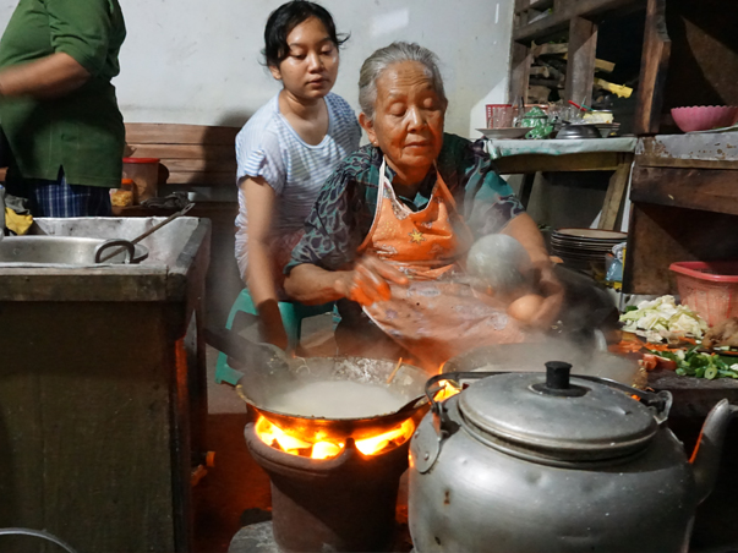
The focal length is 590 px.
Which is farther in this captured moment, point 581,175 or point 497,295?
point 581,175

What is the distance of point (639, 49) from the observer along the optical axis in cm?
580

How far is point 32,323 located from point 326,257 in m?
1.21

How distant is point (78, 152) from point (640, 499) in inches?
108

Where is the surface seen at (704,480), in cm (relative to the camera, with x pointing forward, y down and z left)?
(138, 46, -75)

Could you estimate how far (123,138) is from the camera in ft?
9.80

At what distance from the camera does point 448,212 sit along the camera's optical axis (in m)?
2.52

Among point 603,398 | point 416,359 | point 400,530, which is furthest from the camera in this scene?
point 416,359

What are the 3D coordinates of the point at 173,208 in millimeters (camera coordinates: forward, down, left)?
(4682, -545, 1572)

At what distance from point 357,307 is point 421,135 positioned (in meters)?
0.76

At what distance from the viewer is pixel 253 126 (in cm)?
284

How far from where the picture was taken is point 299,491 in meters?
1.75

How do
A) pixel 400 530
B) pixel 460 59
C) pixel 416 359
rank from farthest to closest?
1. pixel 460 59
2. pixel 416 359
3. pixel 400 530

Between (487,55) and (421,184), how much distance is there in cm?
394

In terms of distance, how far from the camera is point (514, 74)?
5.84 m

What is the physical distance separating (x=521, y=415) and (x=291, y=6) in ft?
7.56

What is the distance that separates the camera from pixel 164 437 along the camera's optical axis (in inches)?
58.7

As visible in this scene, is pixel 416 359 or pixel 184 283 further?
pixel 416 359

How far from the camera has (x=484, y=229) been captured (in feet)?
8.55

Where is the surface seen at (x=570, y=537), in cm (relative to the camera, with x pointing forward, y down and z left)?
(116, 50, -39)

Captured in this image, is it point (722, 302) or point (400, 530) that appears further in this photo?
point (722, 302)

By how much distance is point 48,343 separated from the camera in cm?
141

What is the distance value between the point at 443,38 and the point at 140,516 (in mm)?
5281
